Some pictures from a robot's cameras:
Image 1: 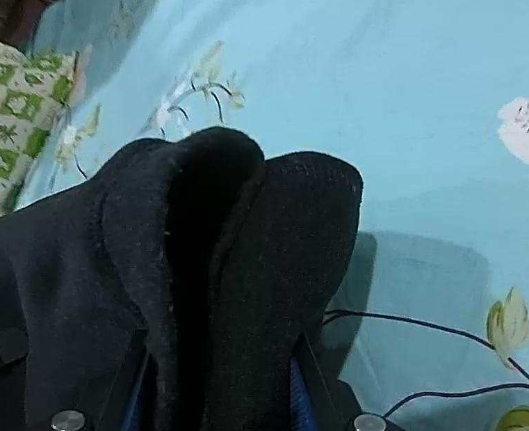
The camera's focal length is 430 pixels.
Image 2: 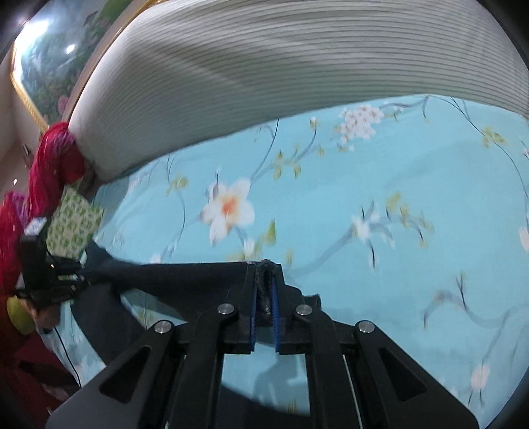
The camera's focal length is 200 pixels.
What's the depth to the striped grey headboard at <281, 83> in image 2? 0.306 metres
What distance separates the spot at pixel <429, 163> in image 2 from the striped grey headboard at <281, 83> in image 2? 0.276 metres
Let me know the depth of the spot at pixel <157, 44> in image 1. 0.315 metres
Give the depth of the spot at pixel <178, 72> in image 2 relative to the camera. 0.314 metres
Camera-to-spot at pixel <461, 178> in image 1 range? 0.149 metres
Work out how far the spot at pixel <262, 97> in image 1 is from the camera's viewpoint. 0.228 metres
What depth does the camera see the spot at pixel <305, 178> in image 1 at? 0.119 metres
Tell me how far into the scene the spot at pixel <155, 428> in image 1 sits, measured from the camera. 0.090 metres
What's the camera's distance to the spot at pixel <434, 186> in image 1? 0.155 metres
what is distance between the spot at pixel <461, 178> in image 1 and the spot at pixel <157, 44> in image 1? 0.259 metres
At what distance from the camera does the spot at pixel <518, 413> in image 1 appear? 0.111 metres
